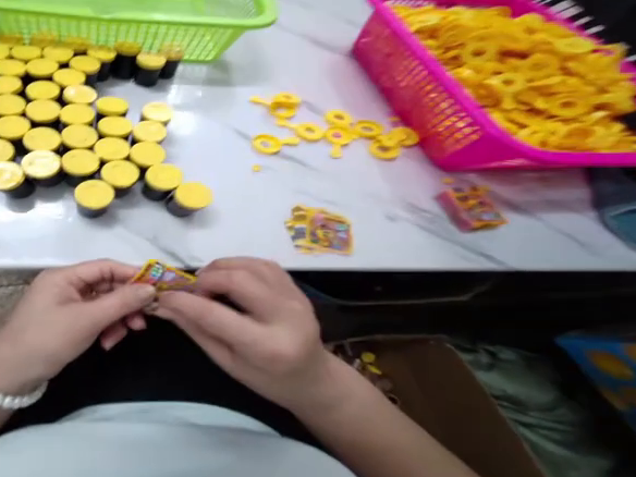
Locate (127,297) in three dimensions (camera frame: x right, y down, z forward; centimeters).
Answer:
(-11.5, 5.9, 21.9)

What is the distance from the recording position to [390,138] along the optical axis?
0.47 metres

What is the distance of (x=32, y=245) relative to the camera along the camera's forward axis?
0.22 m

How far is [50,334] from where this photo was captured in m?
0.18

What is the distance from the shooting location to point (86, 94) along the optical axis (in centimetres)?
24.2

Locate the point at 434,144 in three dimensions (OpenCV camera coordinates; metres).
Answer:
(0.123, -0.144, 0.494)

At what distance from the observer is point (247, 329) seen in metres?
0.22

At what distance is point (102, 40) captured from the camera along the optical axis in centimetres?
28.0

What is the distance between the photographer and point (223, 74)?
39.6 centimetres

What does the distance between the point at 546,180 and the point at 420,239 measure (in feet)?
0.78

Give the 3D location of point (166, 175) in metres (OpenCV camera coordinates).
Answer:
(-0.108, -0.062, 0.263)

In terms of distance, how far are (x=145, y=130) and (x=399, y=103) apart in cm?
34.2

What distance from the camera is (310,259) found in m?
0.36

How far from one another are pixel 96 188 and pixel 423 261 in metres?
0.32

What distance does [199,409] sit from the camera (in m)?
0.35

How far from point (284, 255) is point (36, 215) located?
8.95 inches
